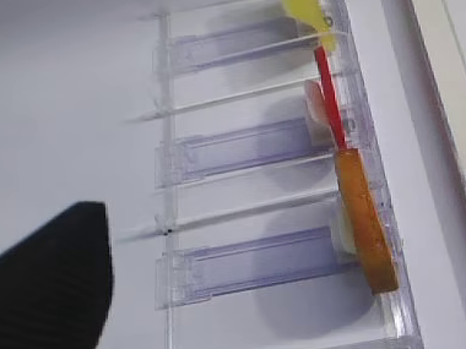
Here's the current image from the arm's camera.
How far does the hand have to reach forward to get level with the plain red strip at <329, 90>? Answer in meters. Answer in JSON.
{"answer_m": 0.316}
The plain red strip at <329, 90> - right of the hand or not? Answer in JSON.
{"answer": true}
